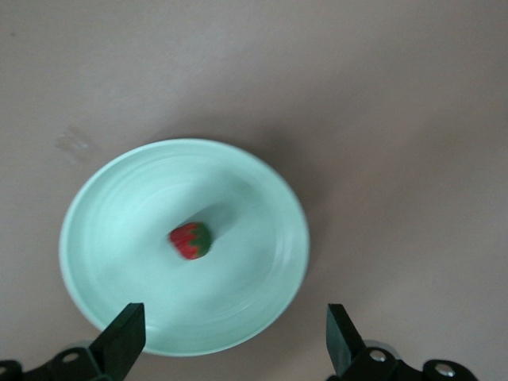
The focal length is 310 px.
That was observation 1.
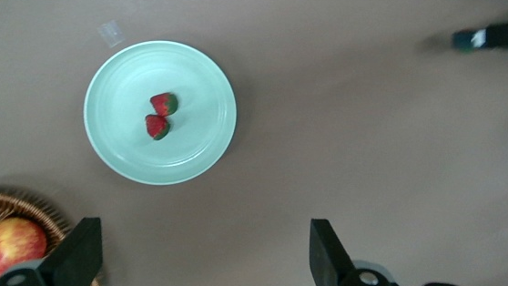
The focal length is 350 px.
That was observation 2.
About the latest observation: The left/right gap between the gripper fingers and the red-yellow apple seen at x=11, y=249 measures 25.8 cm left.
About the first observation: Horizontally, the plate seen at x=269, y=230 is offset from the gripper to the right.
